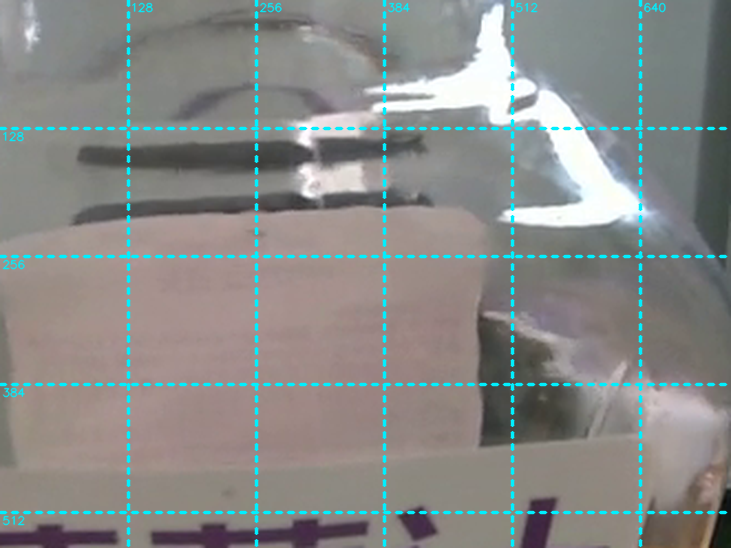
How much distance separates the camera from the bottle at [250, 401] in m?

0.055

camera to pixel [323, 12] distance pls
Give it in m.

0.063

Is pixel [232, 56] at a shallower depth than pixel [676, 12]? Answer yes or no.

yes

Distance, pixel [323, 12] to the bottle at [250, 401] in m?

0.028

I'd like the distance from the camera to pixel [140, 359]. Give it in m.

0.054

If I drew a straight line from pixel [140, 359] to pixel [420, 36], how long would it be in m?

0.031

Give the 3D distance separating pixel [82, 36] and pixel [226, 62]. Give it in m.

0.011

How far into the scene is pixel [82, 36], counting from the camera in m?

0.061

